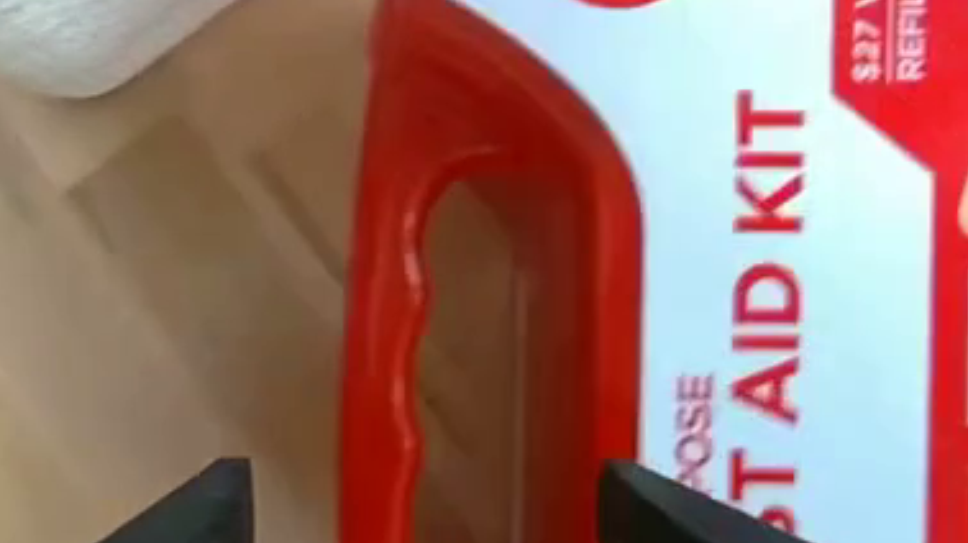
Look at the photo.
Input: If the robot shifts sideways to the camera's right, does it go away from or toward the red first-aid case located at (784, 98)?
Output: toward
Input: Moving sideways at a steady speed, the red first-aid case located at (784, 98) would exit the picture slowest by heading which way, right or left?
Output: left
